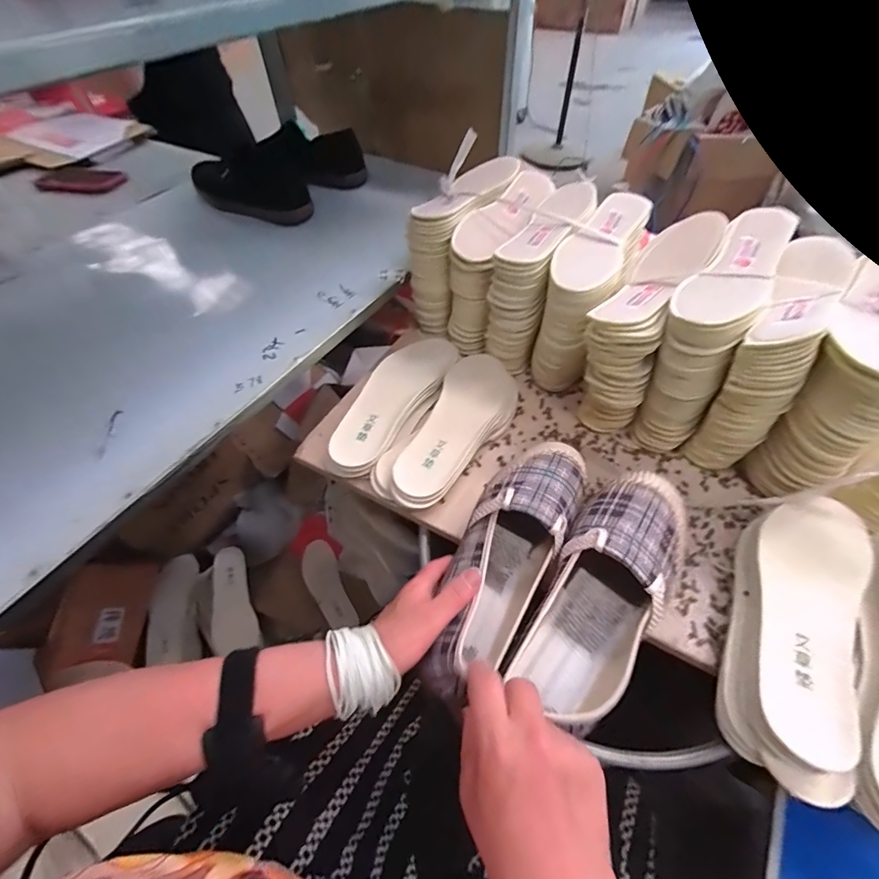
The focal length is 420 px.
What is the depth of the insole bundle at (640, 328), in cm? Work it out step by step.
Opposite edges: (699, 213), (591, 430)
Actual size parallel to the image plane ≈ 30.2 cm
Size in the image = √((699 − 591)² + (430 − 213)²) = 242 px
Depth = focal length × actual size / size in the image = 420 × 30.2 / 242 = 52.4 cm
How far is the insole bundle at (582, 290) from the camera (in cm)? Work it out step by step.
Opposite edges: (625, 191), (538, 387)
Actual size parallel to the image plane ≈ 29.5 cm
Size in the image = √((625 − 538)² + (387 − 191)²) = 214 px
Depth = focal length × actual size / size in the image = 420 × 29.5 / 214 = 57.9 cm
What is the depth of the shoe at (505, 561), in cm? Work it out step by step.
Opposite edges: (563, 443), (437, 697)
Actual size parallel to the image plane ≈ 25.2 cm
Size in the image = √((563 − 437)² + (697 − 443)²) = 284 px
Depth = focal length × actual size / size in the image = 420 × 25.2 / 284 = 37.3 cm
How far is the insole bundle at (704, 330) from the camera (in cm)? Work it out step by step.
Opposite edges: (771, 208), (639, 445)
Actual size parallel to the image plane ≈ 32.4 cm
Size in the image = √((771 − 639)² + (445 − 208)²) = 271 px
Depth = focal length × actual size / size in the image = 420 × 32.4 / 271 = 50.2 cm
